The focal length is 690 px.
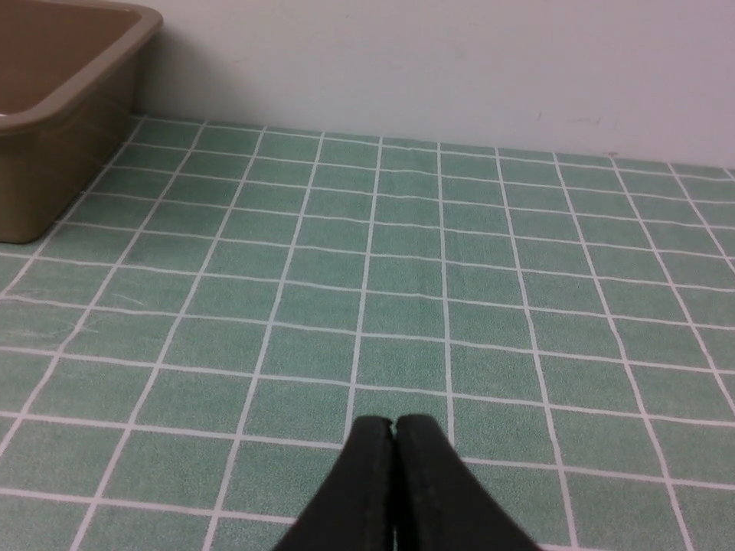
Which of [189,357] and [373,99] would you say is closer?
[189,357]

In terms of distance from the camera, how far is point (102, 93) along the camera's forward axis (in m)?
0.46

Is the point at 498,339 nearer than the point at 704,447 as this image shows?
No

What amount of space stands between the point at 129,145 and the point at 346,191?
17.4 cm

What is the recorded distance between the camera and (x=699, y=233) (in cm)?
49.5

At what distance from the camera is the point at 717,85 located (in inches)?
21.71

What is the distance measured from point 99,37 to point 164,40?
0.05 m

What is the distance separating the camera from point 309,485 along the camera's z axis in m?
0.29

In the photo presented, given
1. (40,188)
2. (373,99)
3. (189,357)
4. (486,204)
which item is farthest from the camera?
(373,99)

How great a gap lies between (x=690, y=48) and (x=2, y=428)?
526 mm

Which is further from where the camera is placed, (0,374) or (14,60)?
(14,60)

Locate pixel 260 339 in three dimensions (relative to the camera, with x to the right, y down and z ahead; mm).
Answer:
(-56, 33, 363)

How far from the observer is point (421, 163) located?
552mm

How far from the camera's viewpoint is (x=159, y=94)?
1.891ft

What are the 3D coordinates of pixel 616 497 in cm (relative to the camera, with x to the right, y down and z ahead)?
(10.7, 9.5, 29.8)

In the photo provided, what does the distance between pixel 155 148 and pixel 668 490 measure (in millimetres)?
422

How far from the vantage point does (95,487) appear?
0.28 meters

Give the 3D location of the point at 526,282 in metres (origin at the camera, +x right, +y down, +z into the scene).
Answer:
(0.098, 0.005, 0.427)

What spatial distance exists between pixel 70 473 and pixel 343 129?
378mm

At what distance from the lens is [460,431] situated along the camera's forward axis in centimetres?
32.1

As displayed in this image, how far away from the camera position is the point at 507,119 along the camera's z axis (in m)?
0.58

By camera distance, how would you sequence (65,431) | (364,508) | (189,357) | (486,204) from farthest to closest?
(486,204) → (189,357) → (65,431) → (364,508)

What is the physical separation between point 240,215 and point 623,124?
0.33 meters
